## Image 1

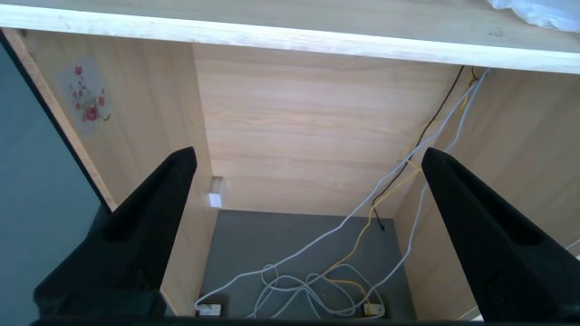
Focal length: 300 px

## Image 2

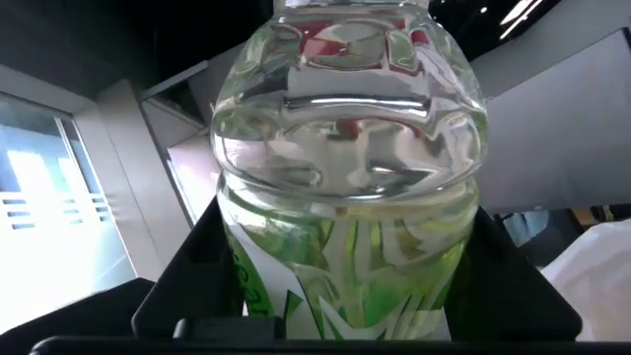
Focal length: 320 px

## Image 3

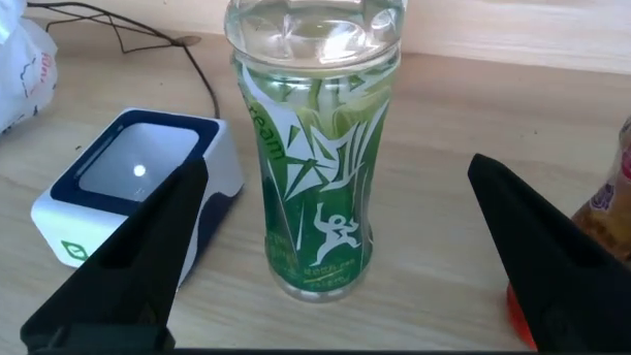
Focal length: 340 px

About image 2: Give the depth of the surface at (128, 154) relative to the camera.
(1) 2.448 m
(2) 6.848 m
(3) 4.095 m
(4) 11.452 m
(1)
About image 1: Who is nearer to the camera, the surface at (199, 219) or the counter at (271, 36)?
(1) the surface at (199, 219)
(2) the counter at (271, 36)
(2)
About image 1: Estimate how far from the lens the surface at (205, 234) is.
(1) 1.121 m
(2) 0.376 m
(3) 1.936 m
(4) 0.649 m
(1)
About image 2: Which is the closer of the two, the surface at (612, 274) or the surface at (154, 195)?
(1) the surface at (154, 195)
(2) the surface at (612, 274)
(2)
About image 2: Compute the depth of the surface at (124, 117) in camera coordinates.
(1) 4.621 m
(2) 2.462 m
(2)
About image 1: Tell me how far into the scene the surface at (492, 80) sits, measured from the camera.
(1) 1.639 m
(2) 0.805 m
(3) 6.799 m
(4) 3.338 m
(2)
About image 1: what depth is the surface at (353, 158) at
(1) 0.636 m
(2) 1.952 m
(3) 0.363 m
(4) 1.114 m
(4)
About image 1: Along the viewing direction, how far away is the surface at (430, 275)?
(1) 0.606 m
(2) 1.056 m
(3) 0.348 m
(2)
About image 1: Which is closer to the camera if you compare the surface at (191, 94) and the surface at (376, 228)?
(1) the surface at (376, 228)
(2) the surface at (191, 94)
(2)
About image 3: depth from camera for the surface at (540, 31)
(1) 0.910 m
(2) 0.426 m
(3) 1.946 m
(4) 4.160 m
(2)
